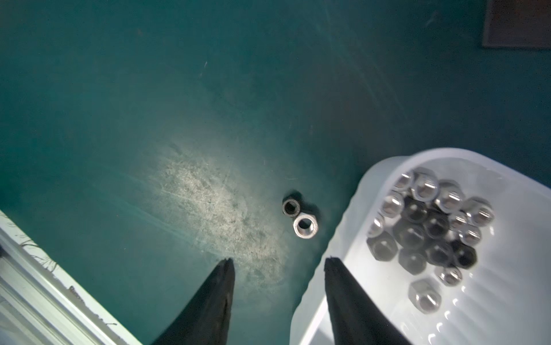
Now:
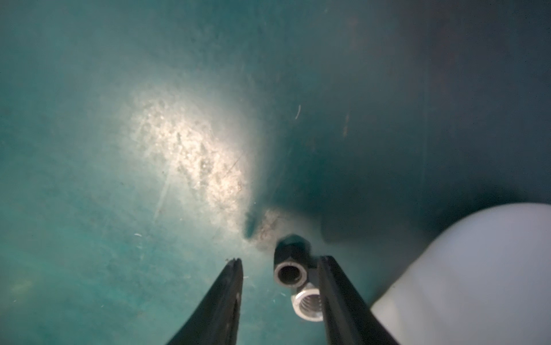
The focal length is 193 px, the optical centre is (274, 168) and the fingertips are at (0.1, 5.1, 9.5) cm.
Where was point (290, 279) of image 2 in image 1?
[291, 210]
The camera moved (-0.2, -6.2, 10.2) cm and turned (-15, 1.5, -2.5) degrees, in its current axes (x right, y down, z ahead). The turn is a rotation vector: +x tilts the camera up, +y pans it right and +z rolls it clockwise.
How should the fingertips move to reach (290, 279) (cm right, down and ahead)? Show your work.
Match in image 1: (291, 210)
Lens distortion: small
Without the rotation = (291, 210) rotated by (15, -1.5, 2.5) degrees = (285, 159)
Parallax in y = 159 - 279 = -120 px
Pixels from centre = 159 - 168 = -9 px
Depth = (focal length · move down - pixels from centre · move ahead) / parallax = (193 · (-6.2) - (-9) · 10.2) / (-120) = (-1196.6 - (-91.8)) / (-120) = -1104.8 / (-120) = 9.2 cm
Right of the camera ≈ 0.8 cm
Down from the camera ≈ 4.9 cm
From the fingertips = (right, down, depth) - fingertips = (0.8, 4.9, 9.2) - (0.1, 5.1, 9.5) = (0.7, -0.2, -0.3) cm
Between the fingers? yes
